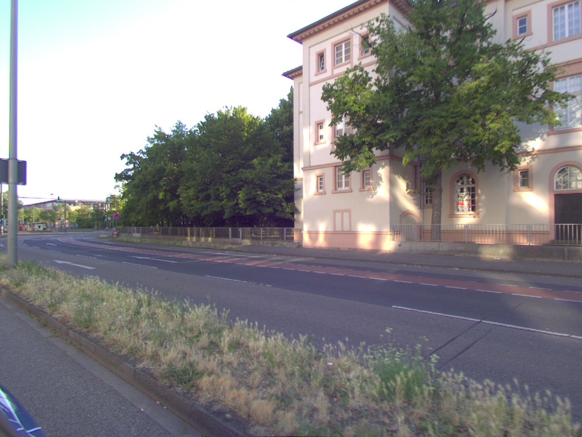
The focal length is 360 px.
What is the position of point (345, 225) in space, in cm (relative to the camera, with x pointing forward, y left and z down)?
(2007, -299, 41)

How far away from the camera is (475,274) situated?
38.1 feet

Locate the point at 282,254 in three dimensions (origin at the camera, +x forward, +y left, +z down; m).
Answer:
(19.20, 0.45, 1.84)

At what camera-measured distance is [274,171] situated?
2708 centimetres

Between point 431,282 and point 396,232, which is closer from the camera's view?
point 431,282

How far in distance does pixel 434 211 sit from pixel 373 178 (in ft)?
14.5

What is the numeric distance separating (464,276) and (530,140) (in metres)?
10.8

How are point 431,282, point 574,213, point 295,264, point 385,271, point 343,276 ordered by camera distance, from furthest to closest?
point 574,213, point 295,264, point 385,271, point 343,276, point 431,282

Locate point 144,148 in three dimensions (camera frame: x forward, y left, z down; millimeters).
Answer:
(39245, 15767, -7354)

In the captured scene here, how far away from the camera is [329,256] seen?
1763cm

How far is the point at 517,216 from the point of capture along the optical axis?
18.0m

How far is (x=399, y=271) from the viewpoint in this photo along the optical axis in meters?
12.1

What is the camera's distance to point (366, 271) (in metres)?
12.2

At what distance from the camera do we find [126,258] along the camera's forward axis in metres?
17.2

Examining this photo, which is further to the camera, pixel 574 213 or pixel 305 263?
pixel 574 213

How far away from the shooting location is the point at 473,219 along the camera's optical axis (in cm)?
1899

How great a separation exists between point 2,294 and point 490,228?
64.0 feet

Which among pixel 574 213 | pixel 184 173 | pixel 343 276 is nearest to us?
pixel 343 276

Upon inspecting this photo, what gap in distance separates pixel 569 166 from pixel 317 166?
12307 mm

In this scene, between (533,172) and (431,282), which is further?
(533,172)

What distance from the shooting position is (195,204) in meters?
29.2

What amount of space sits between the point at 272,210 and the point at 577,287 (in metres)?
20.7

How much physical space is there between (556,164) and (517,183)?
1.74 m
